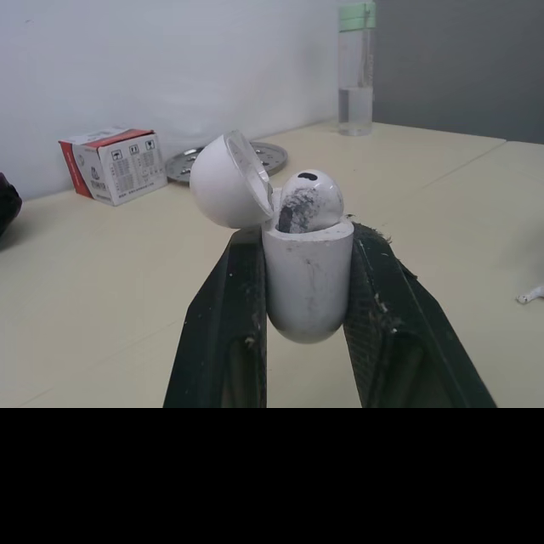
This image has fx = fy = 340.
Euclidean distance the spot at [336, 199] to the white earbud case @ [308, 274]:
0.019 metres.
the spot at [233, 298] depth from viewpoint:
0.062 metres.
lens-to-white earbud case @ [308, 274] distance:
0.069 metres.
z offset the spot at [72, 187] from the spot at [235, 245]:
0.520 metres.
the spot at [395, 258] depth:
0.070 metres.
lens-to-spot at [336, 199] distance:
0.076 metres.
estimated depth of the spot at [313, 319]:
0.073 metres.
